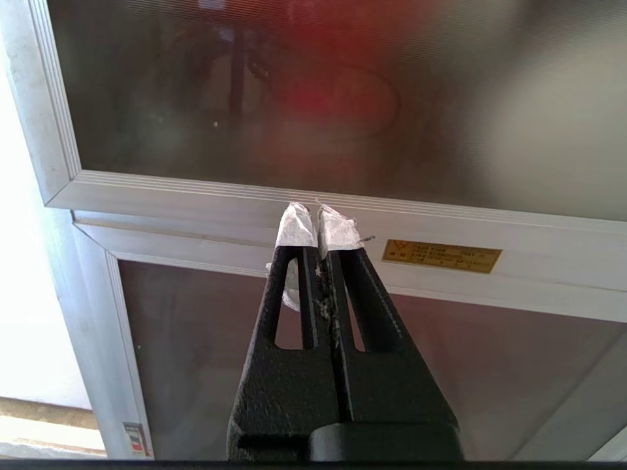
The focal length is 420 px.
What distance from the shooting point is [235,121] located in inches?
11.63

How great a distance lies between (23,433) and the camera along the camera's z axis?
3.108 feet

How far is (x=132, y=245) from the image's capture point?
335 mm

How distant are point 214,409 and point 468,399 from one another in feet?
0.951

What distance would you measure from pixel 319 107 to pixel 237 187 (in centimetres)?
8.7

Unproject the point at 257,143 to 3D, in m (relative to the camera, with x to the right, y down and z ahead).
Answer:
(-0.042, -0.067, 0.305)

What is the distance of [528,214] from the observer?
12.89 inches

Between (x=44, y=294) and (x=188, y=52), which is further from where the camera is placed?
(x=44, y=294)

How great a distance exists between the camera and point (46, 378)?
868mm

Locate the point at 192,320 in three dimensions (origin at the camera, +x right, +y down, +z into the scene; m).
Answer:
(-0.116, 0.081, 0.390)

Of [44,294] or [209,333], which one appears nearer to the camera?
[209,333]

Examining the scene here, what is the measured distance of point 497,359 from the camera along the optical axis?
0.414 meters

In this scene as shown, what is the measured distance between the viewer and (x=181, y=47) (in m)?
0.266

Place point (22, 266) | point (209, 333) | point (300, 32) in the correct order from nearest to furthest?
point (300, 32) < point (209, 333) < point (22, 266)

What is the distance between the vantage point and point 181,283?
0.360 meters

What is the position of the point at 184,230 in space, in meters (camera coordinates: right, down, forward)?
(-0.103, -0.003, 0.323)

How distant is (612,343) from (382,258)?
0.774 feet

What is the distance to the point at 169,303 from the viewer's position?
1.235 feet

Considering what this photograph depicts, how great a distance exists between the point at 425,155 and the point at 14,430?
3.786 feet

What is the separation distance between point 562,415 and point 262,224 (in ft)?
1.304

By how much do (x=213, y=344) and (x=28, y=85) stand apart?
27.3 cm

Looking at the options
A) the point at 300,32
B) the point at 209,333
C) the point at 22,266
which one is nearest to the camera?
the point at 300,32
